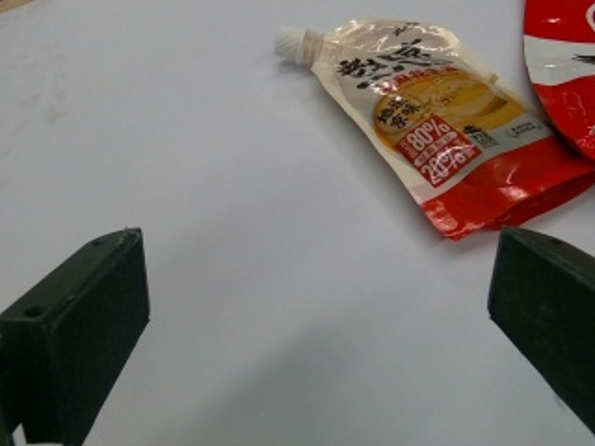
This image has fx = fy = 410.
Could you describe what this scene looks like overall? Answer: A pale, mostly empty surface fills the view, with two dark gripper fingers coming in from the left and right. Near the upper right lies a red and cream pouch with a white cap and printed lettering, and part of another red and white package shows at the right edge.
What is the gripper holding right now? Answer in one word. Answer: Nothing
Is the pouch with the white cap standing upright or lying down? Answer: It is lying down on the white surface.
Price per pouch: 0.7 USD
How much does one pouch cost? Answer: 0.7 USD
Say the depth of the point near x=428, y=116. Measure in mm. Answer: The point near x=428, y=116 sits 187 mm from the camera.
